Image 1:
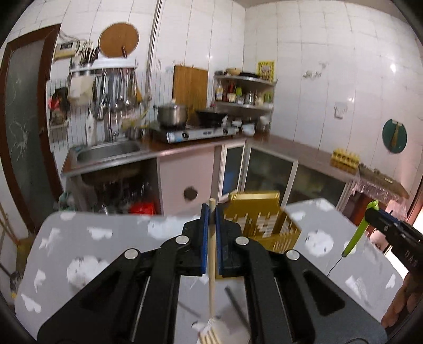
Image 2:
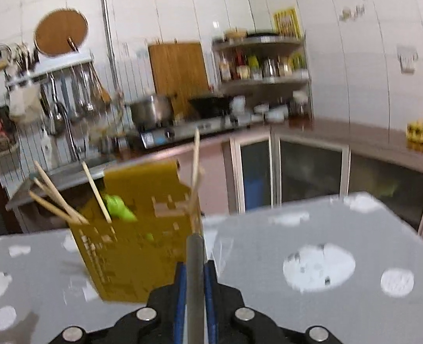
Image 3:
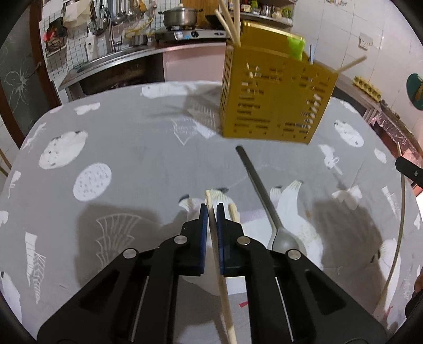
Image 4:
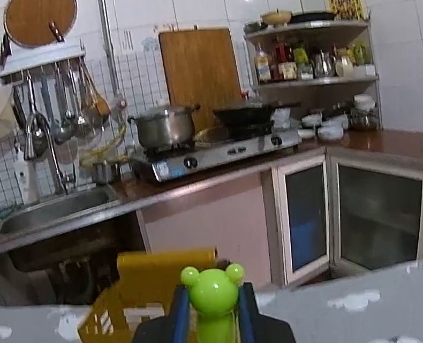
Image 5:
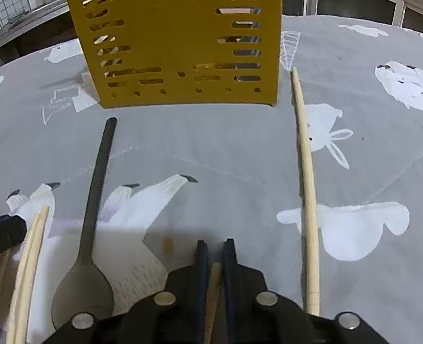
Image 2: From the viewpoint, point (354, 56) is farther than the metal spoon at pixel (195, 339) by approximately 124.9 centimetres.
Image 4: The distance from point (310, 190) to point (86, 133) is 108.2 centimetres.
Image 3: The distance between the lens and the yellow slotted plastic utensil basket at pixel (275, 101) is 18.5 centimetres.
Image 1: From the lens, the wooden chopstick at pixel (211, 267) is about 11.0 centimetres away.
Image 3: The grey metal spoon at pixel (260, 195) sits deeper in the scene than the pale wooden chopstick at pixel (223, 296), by 8.4 centimetres.
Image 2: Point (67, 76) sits 124.0 centimetres from the camera.
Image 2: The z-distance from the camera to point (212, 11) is 174.0 centimetres.
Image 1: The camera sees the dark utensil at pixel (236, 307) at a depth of 21.9 centimetres.
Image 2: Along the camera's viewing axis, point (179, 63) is 166.5 centimetres out.
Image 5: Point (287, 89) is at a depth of 20.9 centimetres.
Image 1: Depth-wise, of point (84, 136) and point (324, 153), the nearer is point (84, 136).
